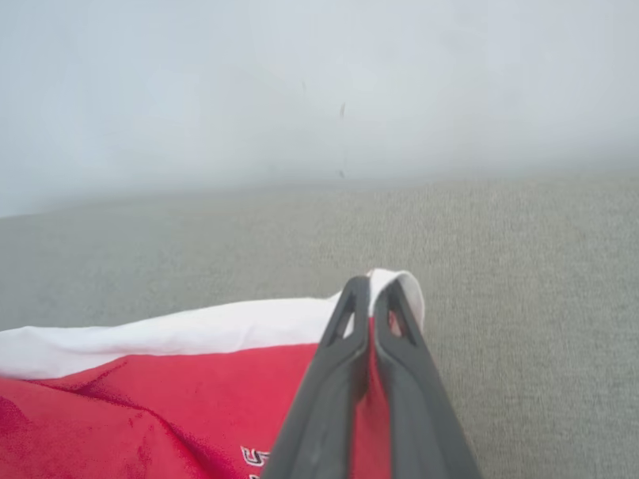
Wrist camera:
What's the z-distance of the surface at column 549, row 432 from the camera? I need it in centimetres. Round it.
17
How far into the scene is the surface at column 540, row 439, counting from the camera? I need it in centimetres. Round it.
17
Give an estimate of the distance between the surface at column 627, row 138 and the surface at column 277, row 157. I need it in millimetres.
412
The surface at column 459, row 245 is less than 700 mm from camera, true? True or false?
true
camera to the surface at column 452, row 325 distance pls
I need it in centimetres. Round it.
23
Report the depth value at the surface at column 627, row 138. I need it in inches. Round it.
15
